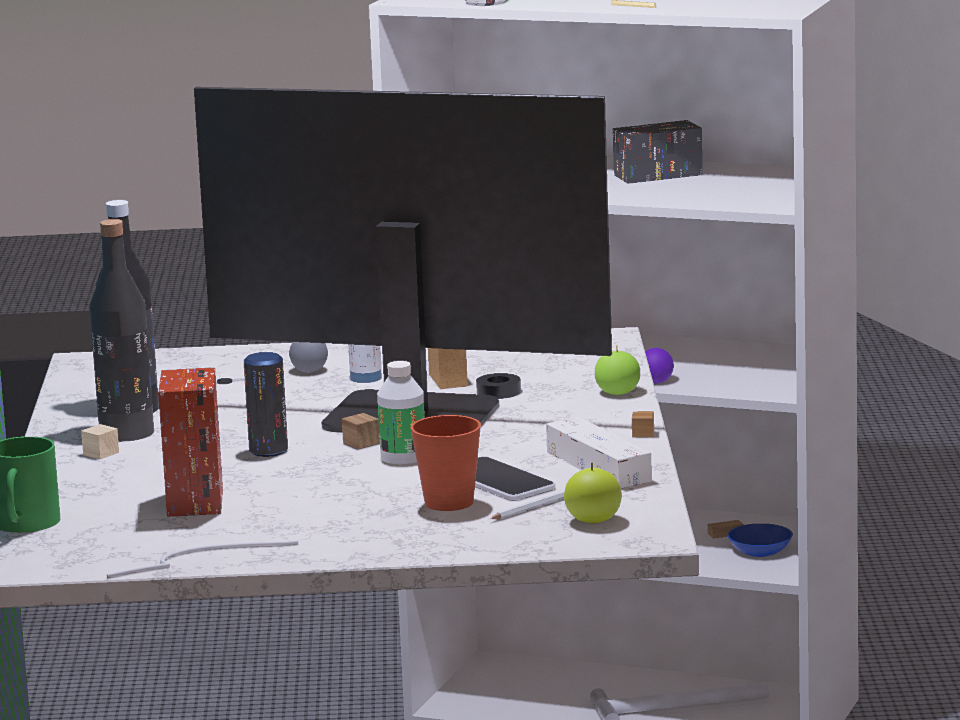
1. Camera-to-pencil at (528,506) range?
4.08 m
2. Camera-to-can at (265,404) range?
4.31 m
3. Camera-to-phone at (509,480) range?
4.17 m
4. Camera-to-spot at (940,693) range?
5.47 m
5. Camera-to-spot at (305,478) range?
4.24 m
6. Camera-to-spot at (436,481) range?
4.08 m
